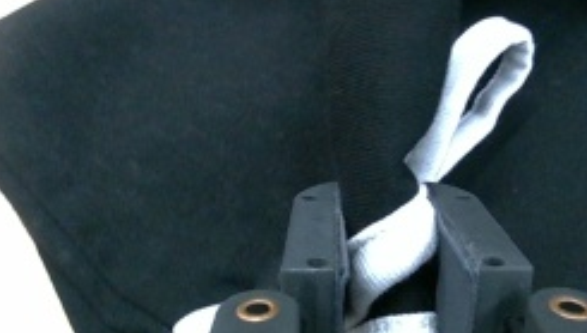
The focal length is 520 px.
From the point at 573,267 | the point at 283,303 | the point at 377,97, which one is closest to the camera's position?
the point at 283,303

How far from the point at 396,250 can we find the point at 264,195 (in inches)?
2.77

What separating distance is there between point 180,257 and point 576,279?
10.4cm

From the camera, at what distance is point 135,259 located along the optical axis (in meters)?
0.143

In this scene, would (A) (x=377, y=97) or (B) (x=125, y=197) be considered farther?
(B) (x=125, y=197)

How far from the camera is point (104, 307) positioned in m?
0.134

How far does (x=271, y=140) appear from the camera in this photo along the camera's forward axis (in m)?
0.160

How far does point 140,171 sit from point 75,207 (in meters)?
0.020

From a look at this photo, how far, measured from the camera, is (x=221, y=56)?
17.4 cm

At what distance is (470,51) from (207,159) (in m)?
0.082

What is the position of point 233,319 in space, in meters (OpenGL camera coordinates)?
(-0.008, -0.020, -0.068)

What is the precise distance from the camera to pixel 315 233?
8.4 cm

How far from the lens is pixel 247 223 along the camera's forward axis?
0.486ft

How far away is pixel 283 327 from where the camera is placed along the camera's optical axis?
66 millimetres

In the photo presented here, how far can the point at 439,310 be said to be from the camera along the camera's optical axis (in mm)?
86

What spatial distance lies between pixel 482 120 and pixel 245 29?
8.4cm

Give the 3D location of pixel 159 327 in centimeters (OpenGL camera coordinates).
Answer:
(-3.3, -4.0, -13.0)

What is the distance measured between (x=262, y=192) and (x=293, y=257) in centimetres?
7.6

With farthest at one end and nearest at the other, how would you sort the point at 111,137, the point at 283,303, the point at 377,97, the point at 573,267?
the point at 111,137
the point at 573,267
the point at 377,97
the point at 283,303

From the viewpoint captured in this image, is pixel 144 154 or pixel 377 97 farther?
pixel 144 154

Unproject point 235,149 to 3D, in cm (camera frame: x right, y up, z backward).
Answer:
(-1.7, 0.5, -16.0)

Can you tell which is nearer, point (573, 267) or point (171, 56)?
point (573, 267)

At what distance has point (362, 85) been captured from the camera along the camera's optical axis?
100mm
